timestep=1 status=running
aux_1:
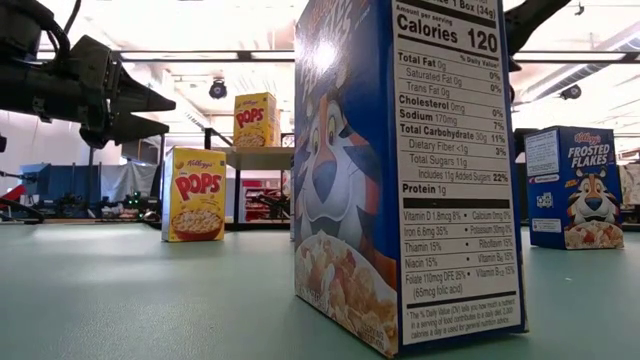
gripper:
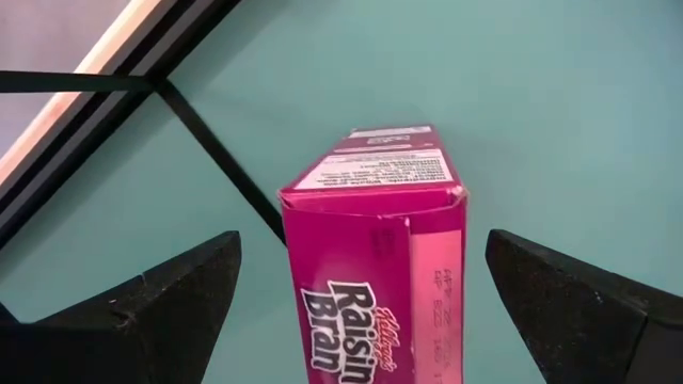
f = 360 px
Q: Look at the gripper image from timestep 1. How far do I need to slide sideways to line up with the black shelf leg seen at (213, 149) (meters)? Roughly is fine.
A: 0.10 m left
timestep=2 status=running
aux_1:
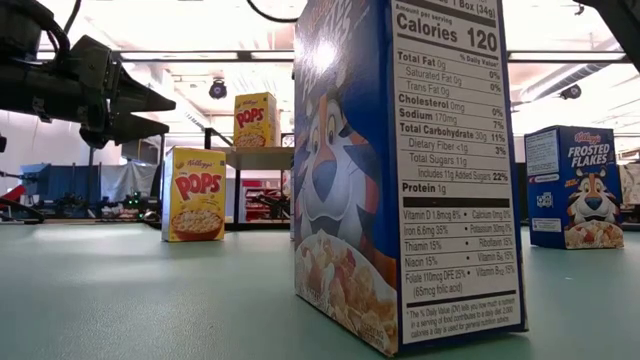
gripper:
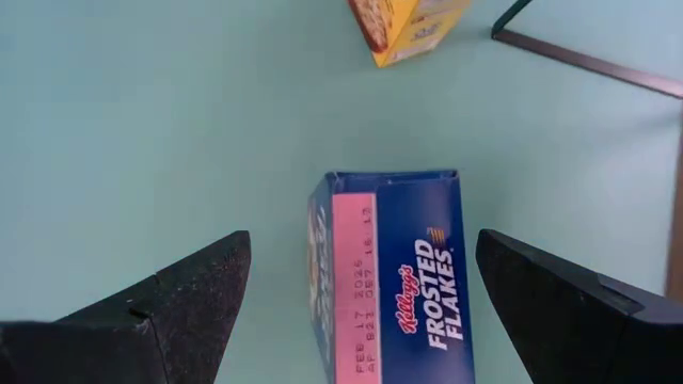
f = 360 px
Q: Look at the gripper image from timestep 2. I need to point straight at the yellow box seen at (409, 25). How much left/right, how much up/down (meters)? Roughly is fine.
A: 0.02 m right, 0.07 m up
